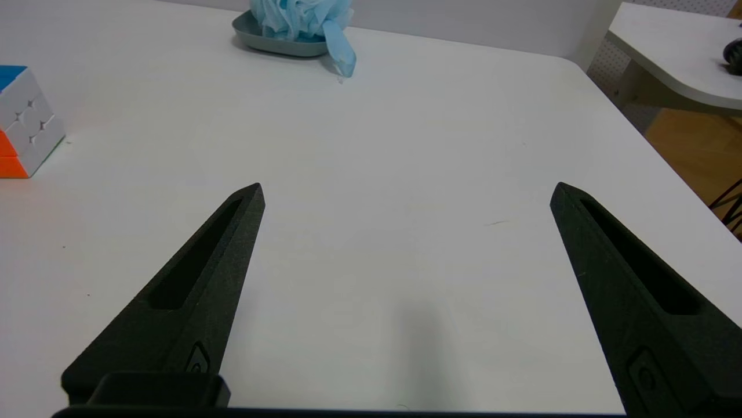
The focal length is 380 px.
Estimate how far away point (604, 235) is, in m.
0.093
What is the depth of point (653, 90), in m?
0.789
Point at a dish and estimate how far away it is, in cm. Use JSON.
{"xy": [261, 42], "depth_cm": 44.8}
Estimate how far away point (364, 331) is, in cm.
20.4
